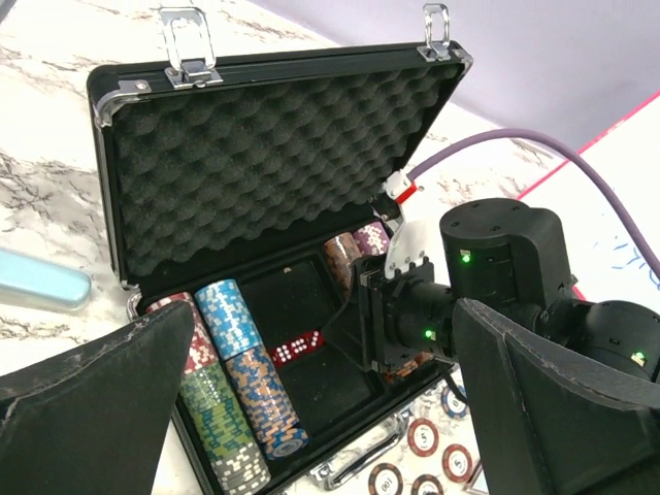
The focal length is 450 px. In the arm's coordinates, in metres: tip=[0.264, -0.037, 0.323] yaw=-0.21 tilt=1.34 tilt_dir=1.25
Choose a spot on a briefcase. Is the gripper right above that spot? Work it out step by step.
Briefcase: pixel (253, 143)
Spot straight below the gripper: (183, 407)
Error right in the image ≈ 0.000 m
Error up in the image ≈ 0.170 m
Image right, in the arm's axes = (cos(yaw), sin(yaw)) = (cos(-0.21), sin(-0.21)) = (0.978, -0.208)
Image up, in the arm's axes = (-sin(yaw), cos(yaw)) = (0.208, 0.978)
Move = error right × image right + error up × image up = 0.000 × (0.978, -0.208) + 0.170 × (0.208, 0.978) = (0.035, 0.166) m
New position = tip + move = (0.264, -0.037) + (0.035, 0.166) = (0.299, 0.129) m
Distance to move = √(0.035² + 0.166²) = 0.170 m
Lined up (within 0.02 m)? 0.170 ≥ 0.02, so no
